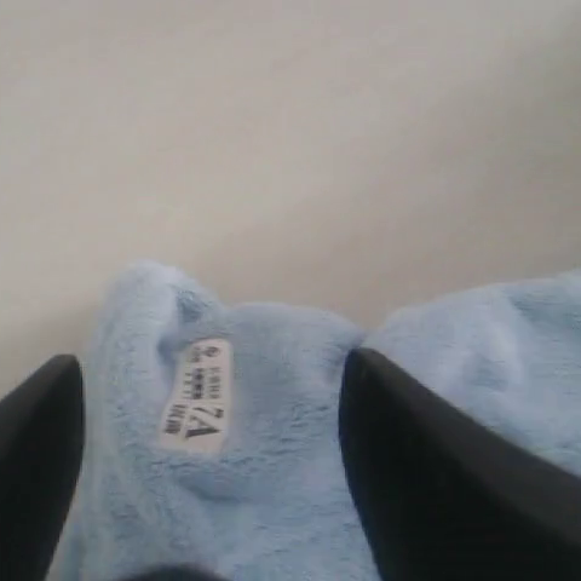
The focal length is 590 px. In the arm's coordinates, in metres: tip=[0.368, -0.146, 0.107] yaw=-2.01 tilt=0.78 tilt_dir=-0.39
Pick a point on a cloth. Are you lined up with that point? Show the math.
Cloth: at (275, 485)
Spot straight below the gripper: (228, 457)
Gap right in the picture ≈ 0.015 m
Gap up in the picture ≈ -0.008 m
Picture right, in the arm's axes = (cos(yaw), sin(yaw)) = (cos(-2.01), sin(-2.01)) = (-0.425, -0.905)
Picture up, in the arm's axes = (-sin(yaw), cos(yaw)) = (0.905, -0.425)
Move = gap right × picture right + gap up × picture up = 0.015 × (-0.425, -0.905) + (-0.008) × (0.905, -0.425) = (-0.014, -0.010) m
New position = tip + move = (0.368, -0.146) + (-0.014, -0.010) = (0.354, -0.156) m
Length of the move = √((-0.014)² + (-0.010)²) = 0.017 m
Lined up (within 0.02 m)? 0.017 < 0.02, so yes
